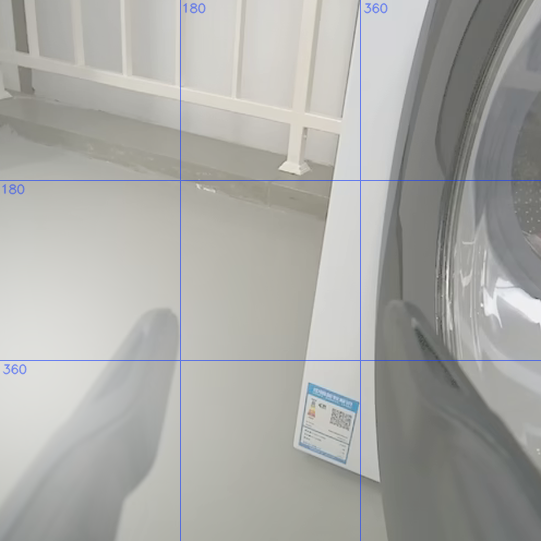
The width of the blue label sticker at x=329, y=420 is 6 cm.
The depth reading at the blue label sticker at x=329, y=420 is 61 cm.
